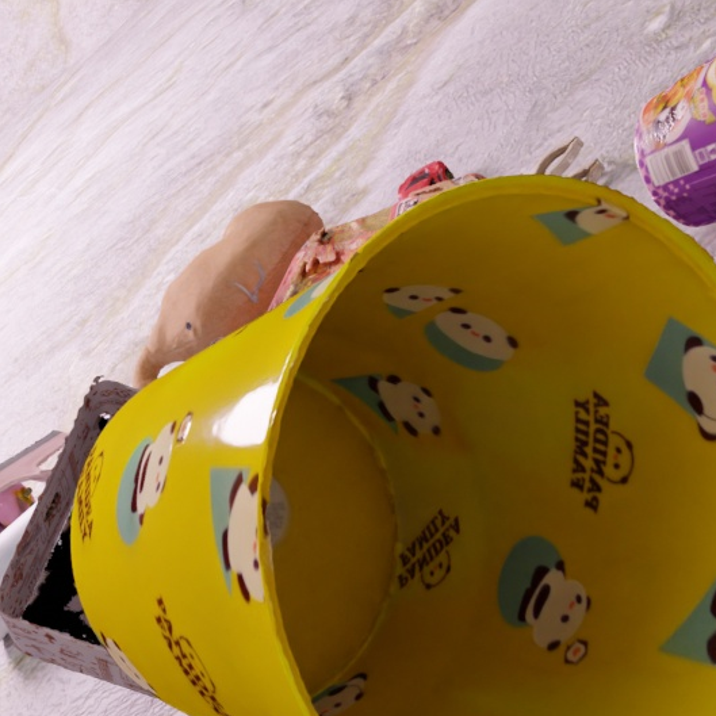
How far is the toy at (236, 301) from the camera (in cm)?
108.1
